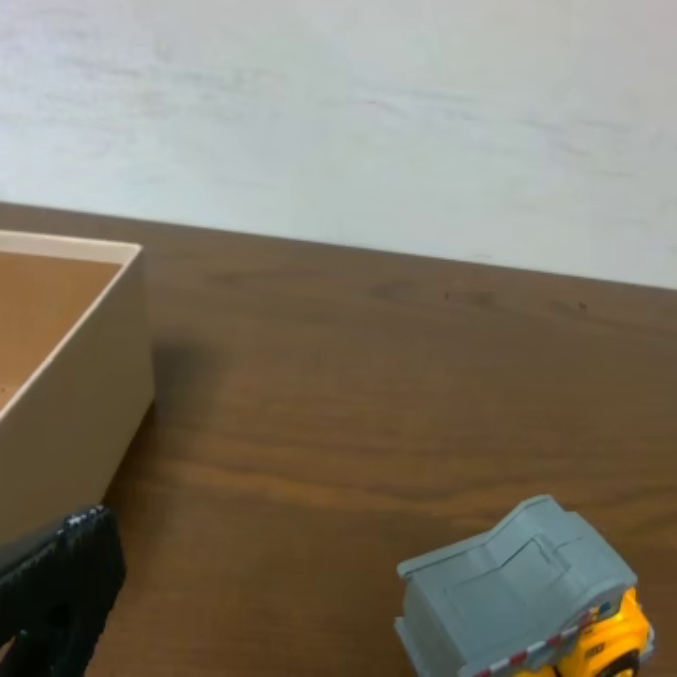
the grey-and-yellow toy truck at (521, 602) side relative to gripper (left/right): Right.
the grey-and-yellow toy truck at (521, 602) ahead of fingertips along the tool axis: 8.3 centimetres.
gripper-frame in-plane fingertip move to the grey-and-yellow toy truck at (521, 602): 4.2 centimetres right; 10.2 centimetres down.
